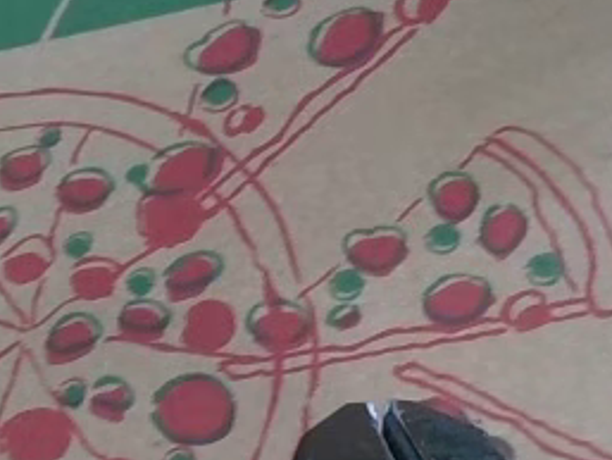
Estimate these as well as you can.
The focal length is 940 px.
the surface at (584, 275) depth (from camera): 113 mm
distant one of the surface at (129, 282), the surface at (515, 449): The surface at (129, 282)
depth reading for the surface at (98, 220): 134 mm
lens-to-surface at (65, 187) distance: 139 mm
